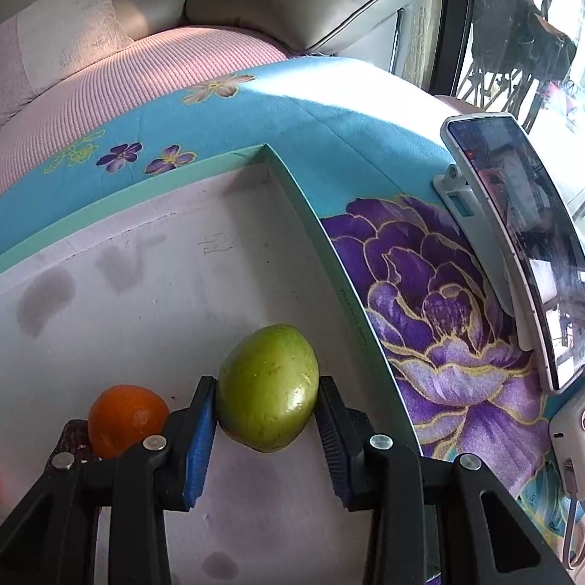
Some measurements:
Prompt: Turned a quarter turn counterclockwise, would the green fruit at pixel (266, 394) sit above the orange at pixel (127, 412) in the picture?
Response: yes

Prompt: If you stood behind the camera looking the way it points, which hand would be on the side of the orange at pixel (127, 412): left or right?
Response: left

